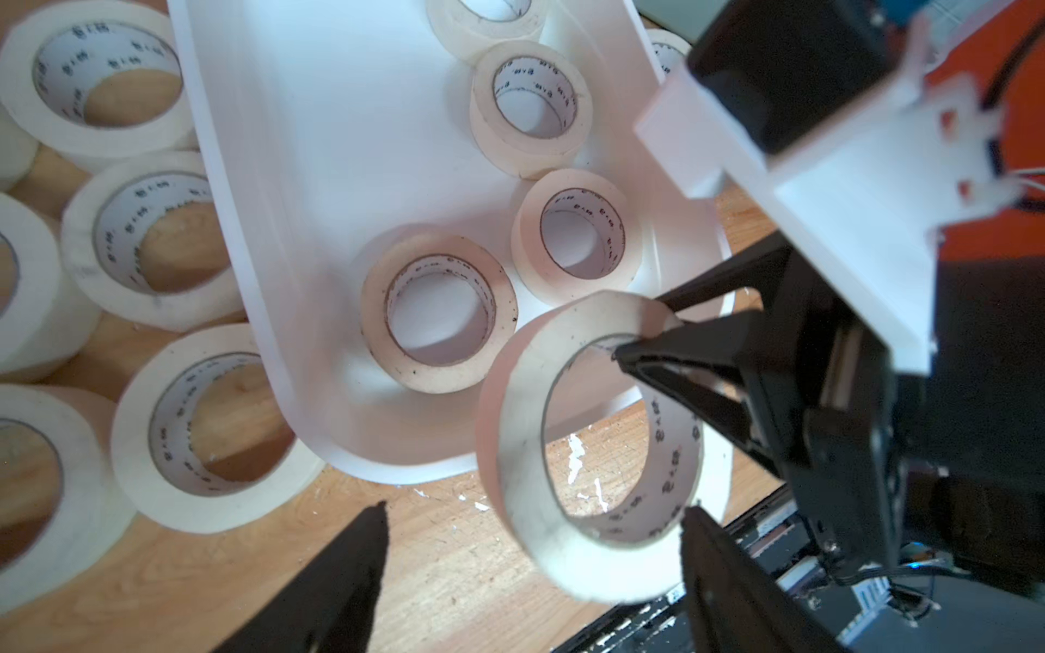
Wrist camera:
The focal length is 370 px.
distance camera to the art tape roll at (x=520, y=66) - 13.6 in
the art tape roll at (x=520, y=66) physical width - 4.5 in
